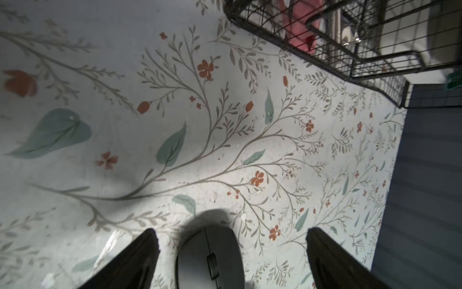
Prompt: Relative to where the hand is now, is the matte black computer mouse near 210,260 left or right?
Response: To center on the matte black computer mouse near 210,260, the arm must translate left.

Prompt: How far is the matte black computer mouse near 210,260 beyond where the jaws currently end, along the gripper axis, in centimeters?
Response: The forward distance from the fingertips along the approach axis to the matte black computer mouse near 210,260 is 1.2cm.

